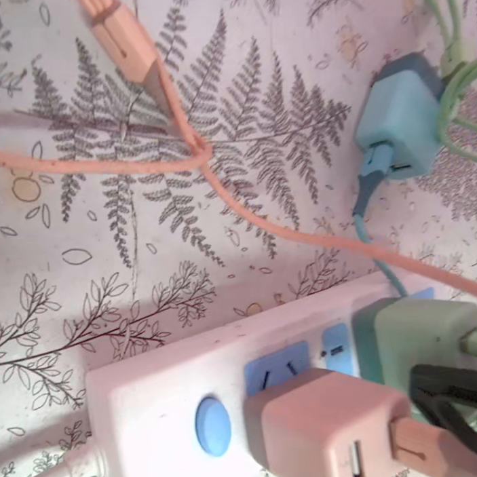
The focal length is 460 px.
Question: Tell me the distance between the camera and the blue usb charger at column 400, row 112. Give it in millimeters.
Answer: 225

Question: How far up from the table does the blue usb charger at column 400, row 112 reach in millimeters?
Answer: 27

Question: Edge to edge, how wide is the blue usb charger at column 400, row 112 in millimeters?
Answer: 38

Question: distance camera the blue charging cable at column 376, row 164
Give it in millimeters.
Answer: 229

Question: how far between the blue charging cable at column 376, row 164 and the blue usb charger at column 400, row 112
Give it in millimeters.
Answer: 26

